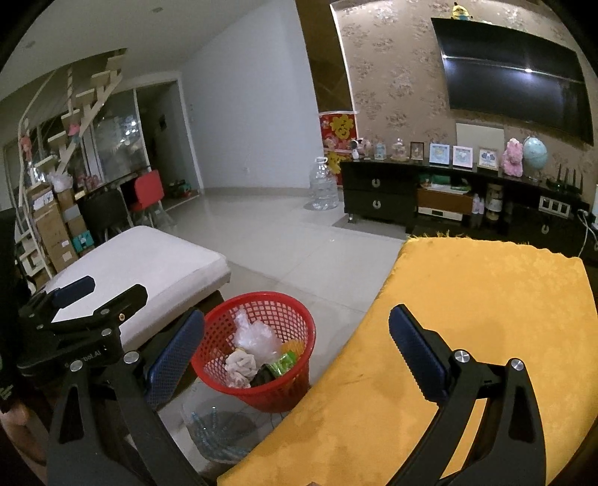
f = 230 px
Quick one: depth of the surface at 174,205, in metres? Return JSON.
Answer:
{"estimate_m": 3.283}
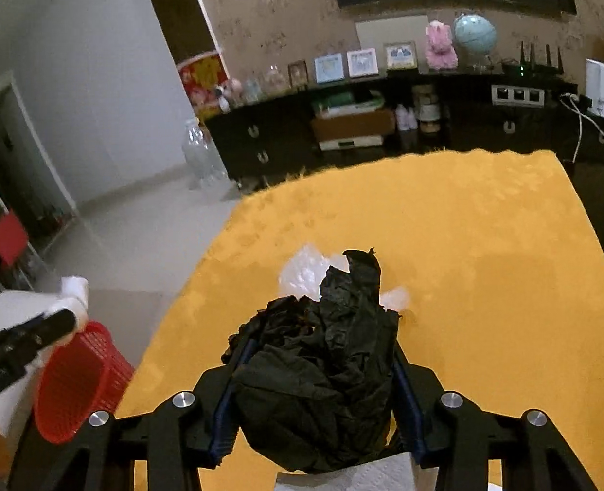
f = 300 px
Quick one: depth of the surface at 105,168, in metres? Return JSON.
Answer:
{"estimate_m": 2.390}
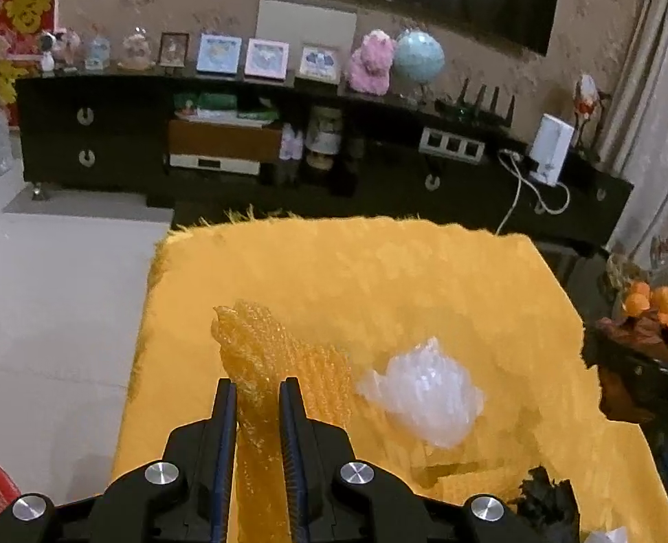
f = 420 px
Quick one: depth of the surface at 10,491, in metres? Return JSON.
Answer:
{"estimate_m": 0.178}
